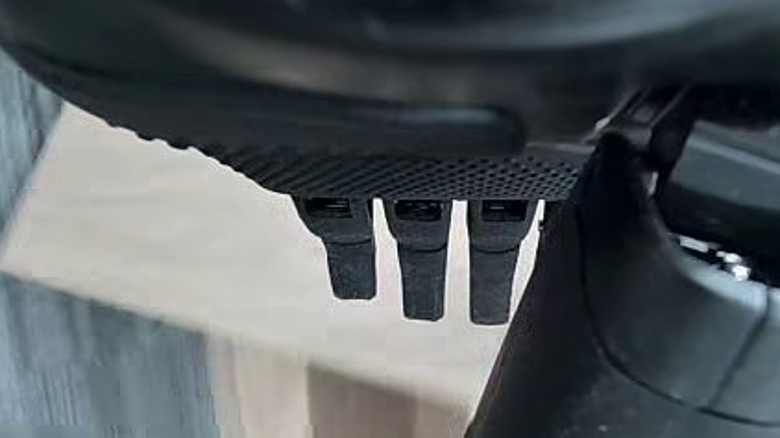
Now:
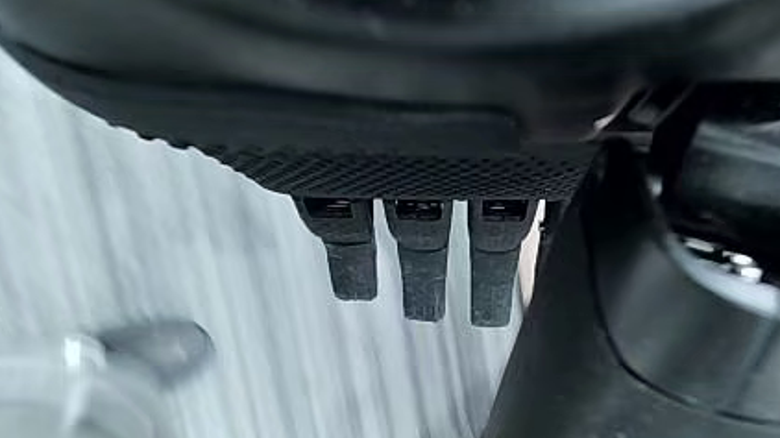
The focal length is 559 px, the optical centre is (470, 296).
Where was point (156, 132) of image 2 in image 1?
on the gripper
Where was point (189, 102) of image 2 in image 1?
on the gripper
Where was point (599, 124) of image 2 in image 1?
on the gripper
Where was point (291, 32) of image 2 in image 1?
on the gripper
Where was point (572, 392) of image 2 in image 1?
on the gripper
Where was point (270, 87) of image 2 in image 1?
on the gripper
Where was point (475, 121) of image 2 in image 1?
on the gripper
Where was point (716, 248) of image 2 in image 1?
on the gripper
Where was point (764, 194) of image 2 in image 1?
on the gripper
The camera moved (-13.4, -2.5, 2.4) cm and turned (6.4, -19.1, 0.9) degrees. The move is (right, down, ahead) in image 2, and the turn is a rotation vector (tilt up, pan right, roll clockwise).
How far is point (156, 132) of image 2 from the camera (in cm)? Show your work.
Same point in image 1: it moves with the camera, so can't triangulate
Depth by eye ≈ 6.7 cm
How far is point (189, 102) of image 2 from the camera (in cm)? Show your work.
Same point in image 1: it moves with the camera, so can't triangulate
Depth by eye ≈ 6.2 cm
